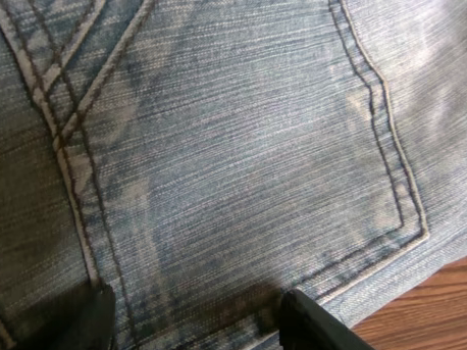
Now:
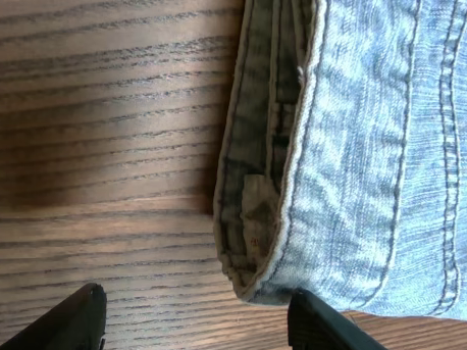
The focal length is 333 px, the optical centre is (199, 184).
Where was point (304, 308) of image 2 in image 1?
on the gripper
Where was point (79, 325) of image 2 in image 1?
on the gripper
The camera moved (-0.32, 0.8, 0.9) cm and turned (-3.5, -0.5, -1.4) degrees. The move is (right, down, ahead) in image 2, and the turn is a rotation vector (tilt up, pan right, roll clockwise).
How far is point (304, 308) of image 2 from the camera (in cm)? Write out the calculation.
Same point in image 1: it moves with the camera, so can't triangulate
Depth by eye ≈ 8.3 cm
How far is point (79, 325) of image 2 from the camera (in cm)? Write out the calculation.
Same point in image 1: it moves with the camera, so can't triangulate
Depth by eye ≈ 7.5 cm
